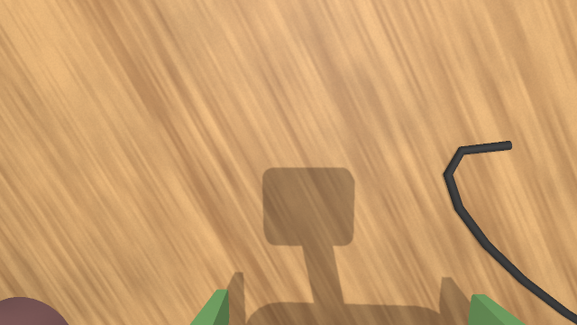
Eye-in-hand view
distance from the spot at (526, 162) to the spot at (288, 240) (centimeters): 12.4
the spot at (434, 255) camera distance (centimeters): 17.0
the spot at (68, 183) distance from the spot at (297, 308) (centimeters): 14.2
